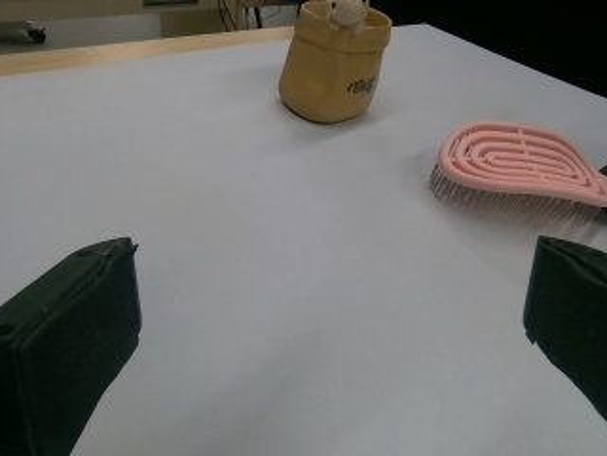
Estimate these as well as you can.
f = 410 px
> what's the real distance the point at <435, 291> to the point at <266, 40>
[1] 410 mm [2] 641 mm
1
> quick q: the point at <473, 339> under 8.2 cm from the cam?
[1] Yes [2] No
2
